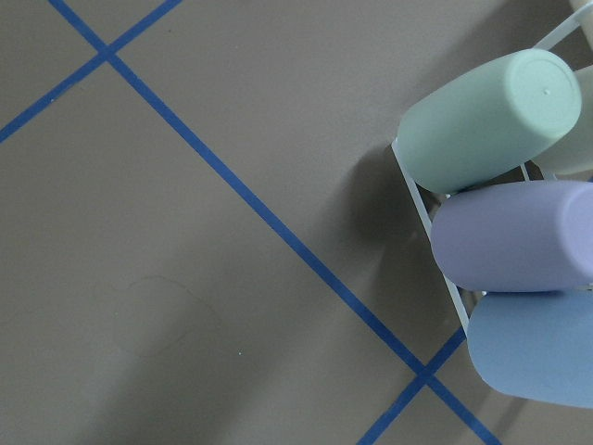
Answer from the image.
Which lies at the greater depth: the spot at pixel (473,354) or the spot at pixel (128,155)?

the spot at pixel (128,155)

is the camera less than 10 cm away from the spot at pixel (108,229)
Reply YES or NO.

NO

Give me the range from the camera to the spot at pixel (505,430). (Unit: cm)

about 36.0 cm

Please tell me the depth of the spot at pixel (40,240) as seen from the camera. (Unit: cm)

about 35.7 cm

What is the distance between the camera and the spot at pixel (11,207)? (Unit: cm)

about 35.9 cm

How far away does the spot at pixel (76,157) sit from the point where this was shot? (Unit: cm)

about 37.0 cm

